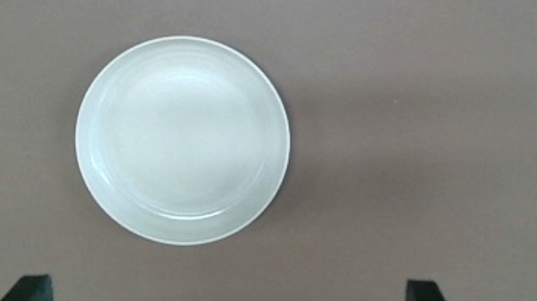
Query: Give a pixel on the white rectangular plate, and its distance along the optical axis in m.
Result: Not in the image
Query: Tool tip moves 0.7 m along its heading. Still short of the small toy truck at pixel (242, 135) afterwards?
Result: No small toy truck in view
